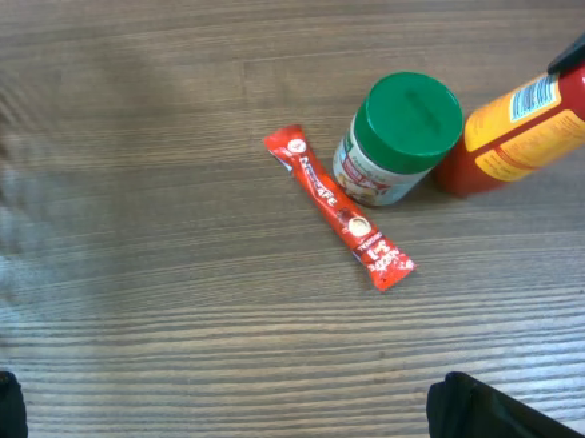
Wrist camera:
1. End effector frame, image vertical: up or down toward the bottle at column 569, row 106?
up
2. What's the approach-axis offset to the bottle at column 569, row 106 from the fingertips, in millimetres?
192
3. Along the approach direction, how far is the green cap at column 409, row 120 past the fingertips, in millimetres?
216
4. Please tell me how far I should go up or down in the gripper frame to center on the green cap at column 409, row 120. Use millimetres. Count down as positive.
-19
